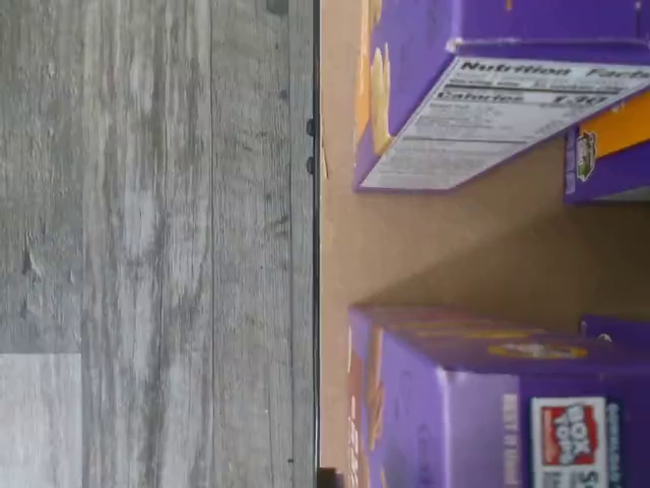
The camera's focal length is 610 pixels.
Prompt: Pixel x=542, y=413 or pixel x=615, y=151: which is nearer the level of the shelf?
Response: It's pixel x=615, y=151.

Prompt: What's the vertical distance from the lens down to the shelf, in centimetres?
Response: The camera is at 30.4 centimetres.

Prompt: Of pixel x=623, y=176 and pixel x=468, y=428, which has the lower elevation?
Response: It's pixel x=623, y=176.

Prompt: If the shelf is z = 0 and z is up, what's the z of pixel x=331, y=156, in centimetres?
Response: Its height is 0.0 centimetres.

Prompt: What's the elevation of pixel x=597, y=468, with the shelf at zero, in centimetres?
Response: Its height is 20.1 centimetres.

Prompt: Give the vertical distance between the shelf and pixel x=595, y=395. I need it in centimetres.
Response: Its height is 20.1 centimetres.

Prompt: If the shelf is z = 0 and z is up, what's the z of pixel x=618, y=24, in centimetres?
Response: Its height is 20.2 centimetres.

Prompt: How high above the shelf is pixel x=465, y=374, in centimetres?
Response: It's 20.1 centimetres up.

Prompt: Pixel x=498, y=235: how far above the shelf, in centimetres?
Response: Its height is 0.0 centimetres.

